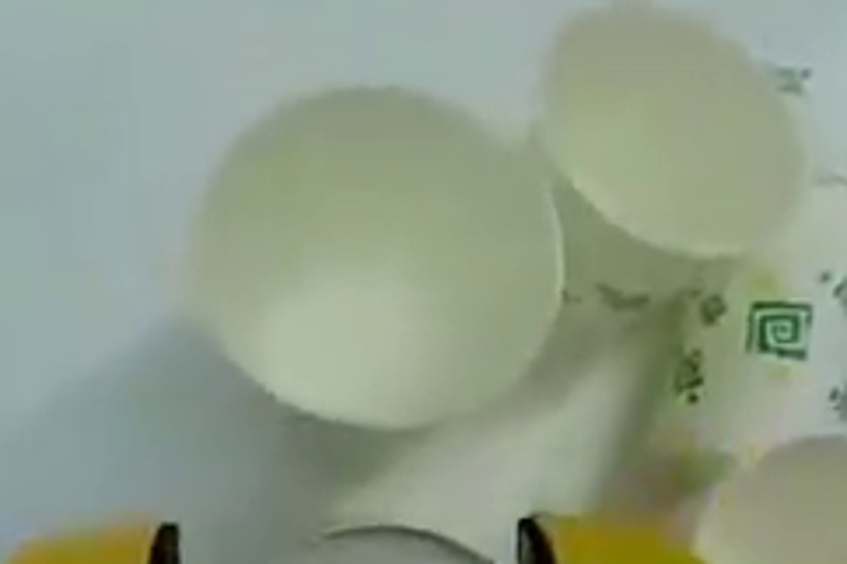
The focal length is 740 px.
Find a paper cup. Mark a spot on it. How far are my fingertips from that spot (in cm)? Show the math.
Where the fingertips would meet: pixel (329, 465), depth ≈ 12.4 cm
Paper cup: pixel (376, 267), depth ≈ 14.1 cm
Forward = object depth - fingertip depth = 14.1 - 12.4 = 1.7 cm
Right of the fingertips ≈ 0.9 cm
Down from the fingertips ≈ -3.4 cm
Total distance = √(forward² + right² + down²) = √(1.7² + 0.9² + (-3.4)²) = 3.9 cm
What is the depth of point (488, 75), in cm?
26.9
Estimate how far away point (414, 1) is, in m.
0.286
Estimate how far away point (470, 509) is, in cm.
19.2
